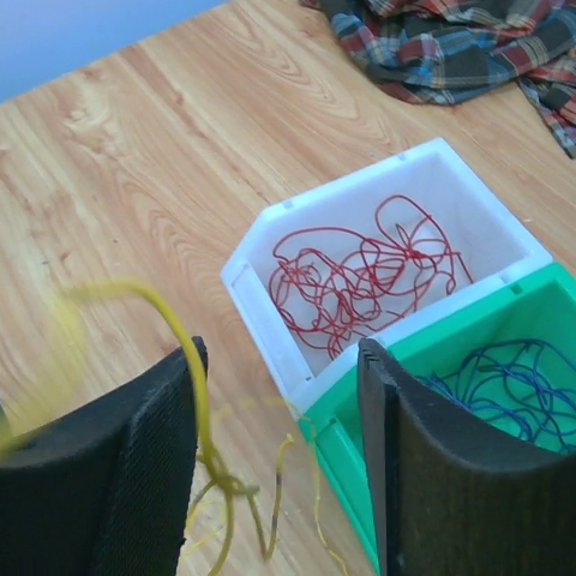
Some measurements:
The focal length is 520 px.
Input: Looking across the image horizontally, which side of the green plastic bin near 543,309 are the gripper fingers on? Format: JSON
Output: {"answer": "left"}
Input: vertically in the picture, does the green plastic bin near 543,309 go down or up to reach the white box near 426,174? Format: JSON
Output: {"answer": "up"}
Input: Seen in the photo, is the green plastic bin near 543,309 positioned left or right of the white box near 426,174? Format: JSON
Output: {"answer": "right"}
